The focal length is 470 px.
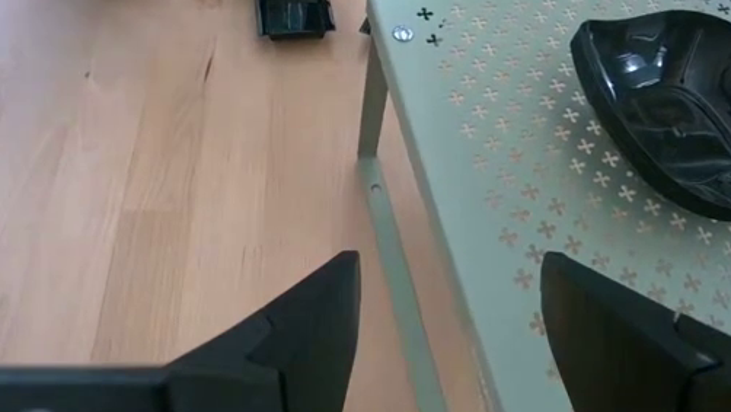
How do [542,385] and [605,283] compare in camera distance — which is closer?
[605,283]

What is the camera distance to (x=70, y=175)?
337mm

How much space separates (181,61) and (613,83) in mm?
328

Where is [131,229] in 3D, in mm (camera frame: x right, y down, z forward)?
(-153, 15, 323)

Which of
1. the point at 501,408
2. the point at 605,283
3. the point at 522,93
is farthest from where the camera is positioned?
the point at 522,93

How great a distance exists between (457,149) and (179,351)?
0.21 metres

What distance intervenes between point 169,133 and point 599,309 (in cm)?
34.0

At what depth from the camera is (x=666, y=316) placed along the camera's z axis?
7.1cm

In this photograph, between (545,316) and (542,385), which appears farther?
(542,385)

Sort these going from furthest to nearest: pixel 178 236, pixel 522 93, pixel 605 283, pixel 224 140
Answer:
pixel 224 140
pixel 178 236
pixel 522 93
pixel 605 283

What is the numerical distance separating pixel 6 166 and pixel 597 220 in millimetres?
372

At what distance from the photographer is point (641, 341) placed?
6.5cm

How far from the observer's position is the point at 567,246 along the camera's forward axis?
0.550 ft

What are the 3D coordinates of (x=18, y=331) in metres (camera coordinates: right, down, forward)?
(-0.203, 0.073, 0.293)

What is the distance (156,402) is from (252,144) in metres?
0.33

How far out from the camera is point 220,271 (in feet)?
1.03

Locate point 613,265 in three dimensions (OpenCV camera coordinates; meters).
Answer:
(0.091, 0.022, 0.165)

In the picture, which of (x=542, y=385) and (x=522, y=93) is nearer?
(x=542, y=385)

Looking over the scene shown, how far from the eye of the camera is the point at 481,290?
0.16 m

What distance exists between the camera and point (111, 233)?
32.1 cm

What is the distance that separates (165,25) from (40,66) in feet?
0.31

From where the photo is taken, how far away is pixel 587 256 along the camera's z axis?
0.17 m

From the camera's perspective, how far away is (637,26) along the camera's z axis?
18.1cm
